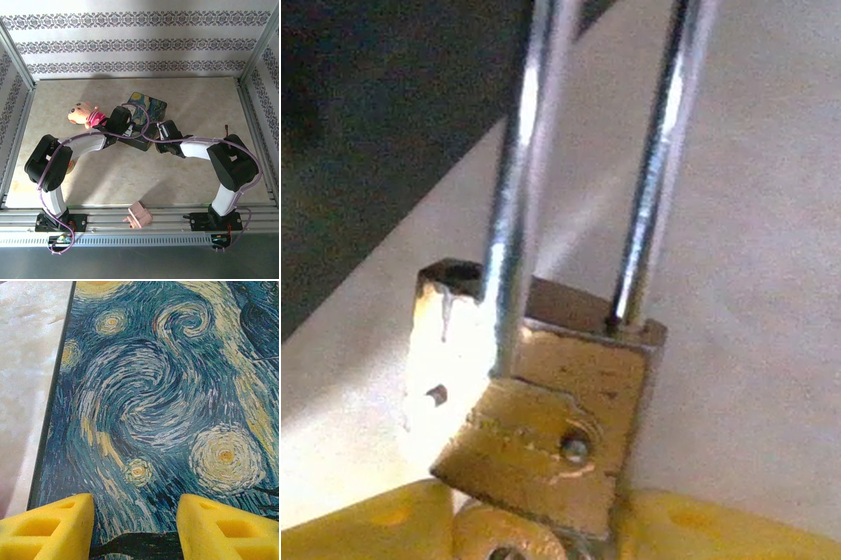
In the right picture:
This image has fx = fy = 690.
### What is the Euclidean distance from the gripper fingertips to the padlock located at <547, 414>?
It's 2.4 centimeters.

